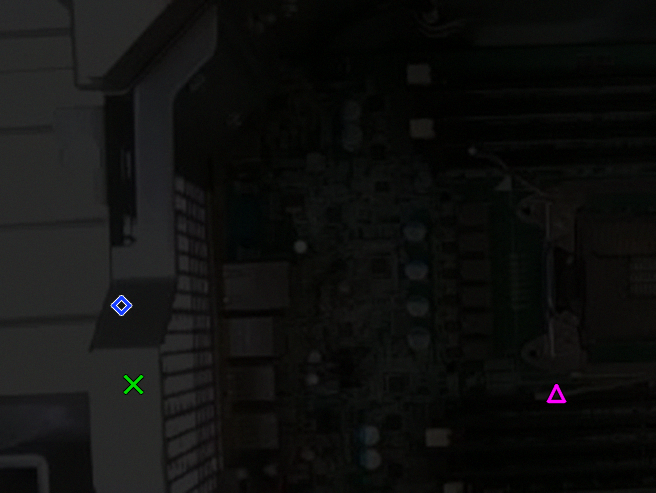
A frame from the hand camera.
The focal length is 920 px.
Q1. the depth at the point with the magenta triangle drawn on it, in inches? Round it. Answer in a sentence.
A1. I'd say 13 inches.

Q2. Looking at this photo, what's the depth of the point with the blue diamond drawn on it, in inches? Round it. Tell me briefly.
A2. 9 inches or so.

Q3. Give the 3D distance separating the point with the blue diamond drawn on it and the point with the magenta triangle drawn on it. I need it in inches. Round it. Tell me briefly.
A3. Looks like 7 inches.

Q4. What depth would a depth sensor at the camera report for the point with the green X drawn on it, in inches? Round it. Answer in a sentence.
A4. That's 8 inches.

